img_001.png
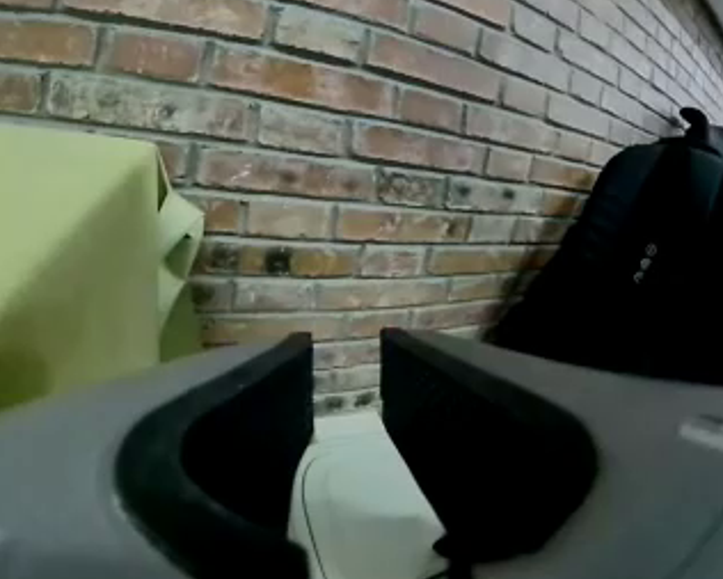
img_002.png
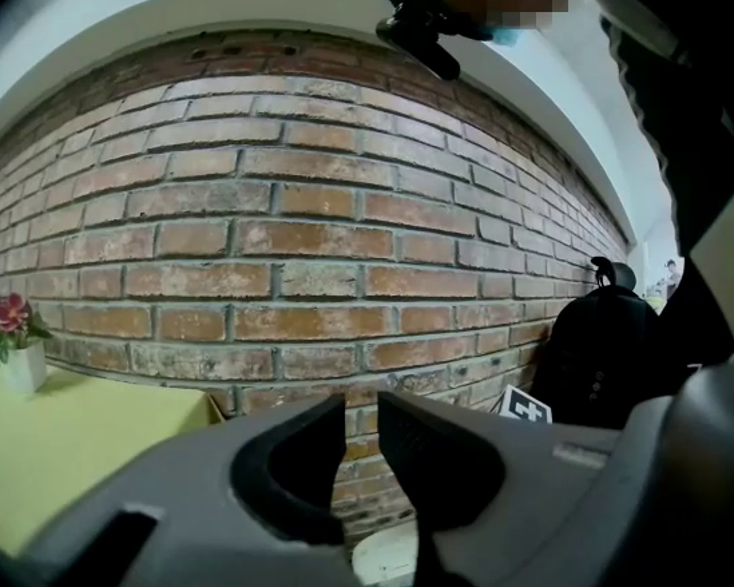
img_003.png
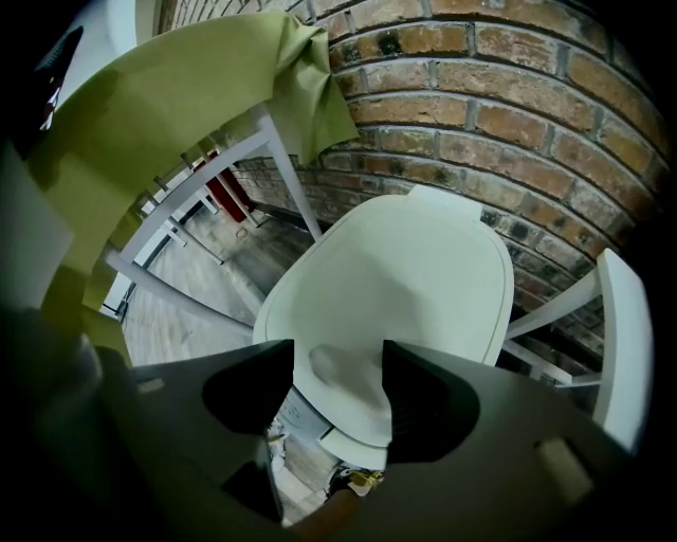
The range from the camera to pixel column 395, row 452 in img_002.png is 9.1 cm.
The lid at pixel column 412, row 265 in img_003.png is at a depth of 12.7 cm.
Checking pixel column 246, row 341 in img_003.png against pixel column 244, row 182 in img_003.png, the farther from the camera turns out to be pixel column 244, row 182 in img_003.png.
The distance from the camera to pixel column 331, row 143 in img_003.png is 32.9 cm.
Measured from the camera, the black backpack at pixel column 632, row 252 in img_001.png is 57.0 cm away.
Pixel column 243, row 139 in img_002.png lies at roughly 22.9 cm from the camera.
